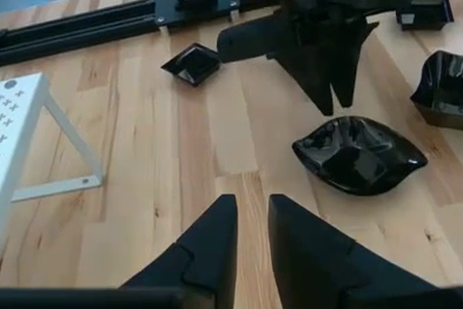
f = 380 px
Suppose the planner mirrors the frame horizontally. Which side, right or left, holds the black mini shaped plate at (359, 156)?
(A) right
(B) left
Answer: (B)
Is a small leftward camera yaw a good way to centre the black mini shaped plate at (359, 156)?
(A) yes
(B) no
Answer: (B)
